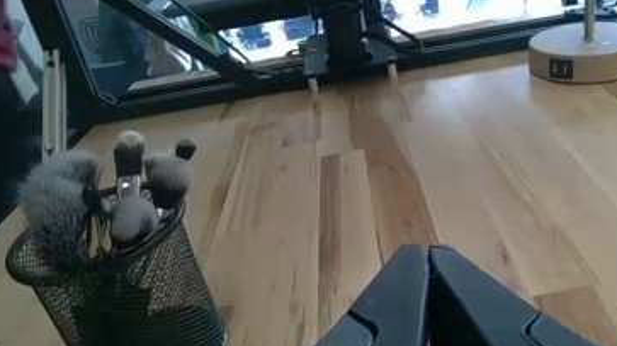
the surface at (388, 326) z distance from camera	7 cm.
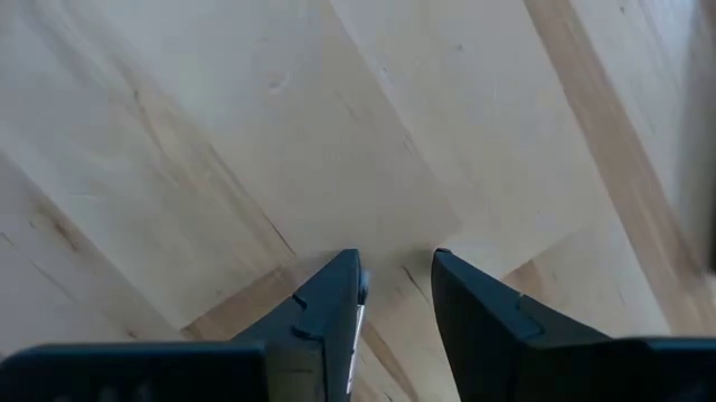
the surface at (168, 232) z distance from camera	9 cm.
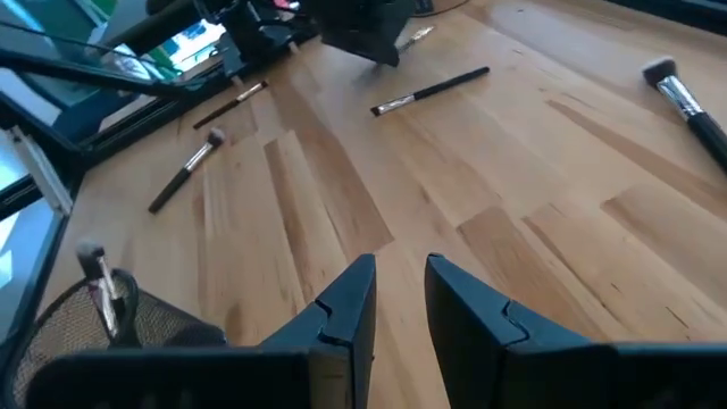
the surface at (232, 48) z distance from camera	65 cm.
